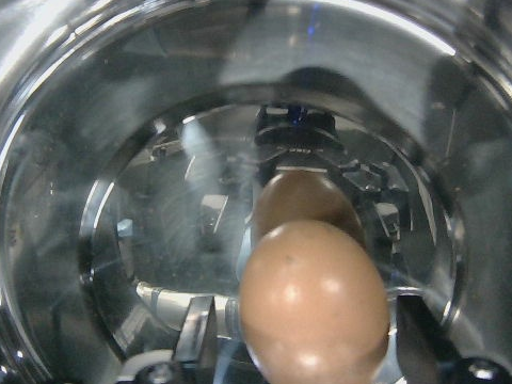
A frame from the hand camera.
Vertically, in the gripper's view, how far is the tan egg at column 315, row 314 from the jaws' center line? That's 0.024 metres up, gripper frame.
